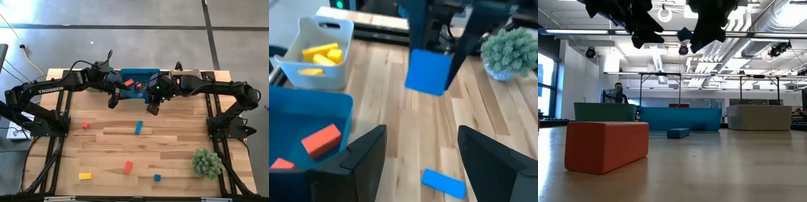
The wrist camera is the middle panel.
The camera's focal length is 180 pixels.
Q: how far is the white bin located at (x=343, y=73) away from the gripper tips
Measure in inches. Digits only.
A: 13.5
